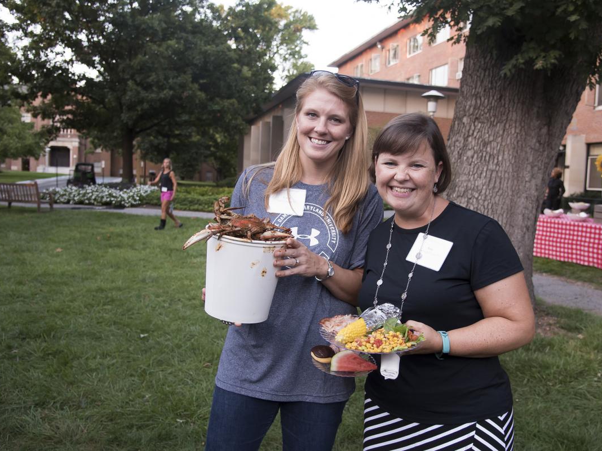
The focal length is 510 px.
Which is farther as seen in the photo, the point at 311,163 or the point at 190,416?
the point at 190,416

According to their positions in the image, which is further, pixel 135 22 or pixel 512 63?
pixel 135 22

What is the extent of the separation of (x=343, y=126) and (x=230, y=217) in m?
0.53

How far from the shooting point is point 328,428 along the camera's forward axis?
1807 millimetres

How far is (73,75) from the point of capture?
22.4m

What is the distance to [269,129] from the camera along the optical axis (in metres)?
29.9

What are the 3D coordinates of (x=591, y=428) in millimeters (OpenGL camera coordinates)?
(1891, -1327, -3343)

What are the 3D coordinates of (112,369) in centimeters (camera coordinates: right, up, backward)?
(-149, -113, -407)

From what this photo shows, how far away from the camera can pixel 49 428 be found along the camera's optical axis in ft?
10.6

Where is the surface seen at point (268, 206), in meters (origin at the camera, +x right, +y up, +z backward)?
(-0.12, 0.07, -1.87)

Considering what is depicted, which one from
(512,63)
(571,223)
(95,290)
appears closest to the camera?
(512,63)

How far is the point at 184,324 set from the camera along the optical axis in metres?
5.16

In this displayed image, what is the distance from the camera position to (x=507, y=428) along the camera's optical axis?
5.42 feet

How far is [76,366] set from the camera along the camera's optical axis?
13.4 feet

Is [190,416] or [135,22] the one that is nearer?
[190,416]

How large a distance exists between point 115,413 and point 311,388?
2216 mm

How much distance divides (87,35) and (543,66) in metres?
22.0

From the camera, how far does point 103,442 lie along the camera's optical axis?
3140mm

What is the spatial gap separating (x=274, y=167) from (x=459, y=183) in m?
3.83

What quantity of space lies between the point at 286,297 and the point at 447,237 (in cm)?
58

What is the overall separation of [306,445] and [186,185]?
34.0 meters

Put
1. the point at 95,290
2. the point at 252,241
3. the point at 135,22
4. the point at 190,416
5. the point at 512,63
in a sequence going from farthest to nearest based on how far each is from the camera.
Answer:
1. the point at 135,22
2. the point at 95,290
3. the point at 512,63
4. the point at 190,416
5. the point at 252,241

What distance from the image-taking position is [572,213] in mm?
10787
